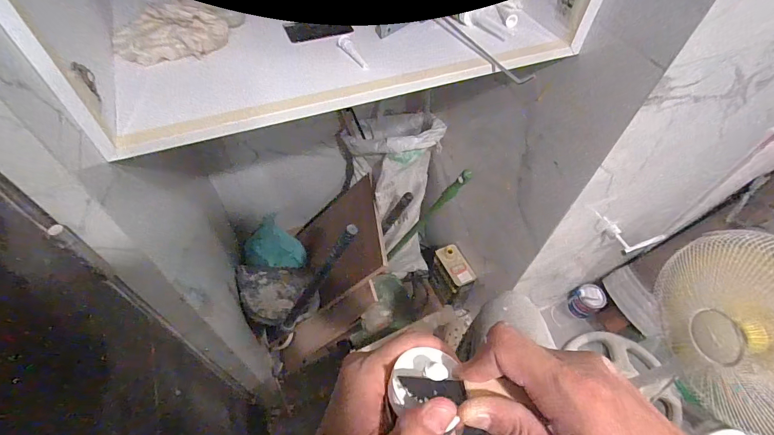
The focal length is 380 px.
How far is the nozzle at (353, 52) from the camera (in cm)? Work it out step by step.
Edges: (342, 35), (364, 70)
Real size ≈ 6.8 cm
Size in pixels = √((364 − 342)² + (70 − 35)²) = 41 px
Depth = focal length × real size ÷ size in pixels = 380 × 6.8 ÷ 41 = 63.0 cm
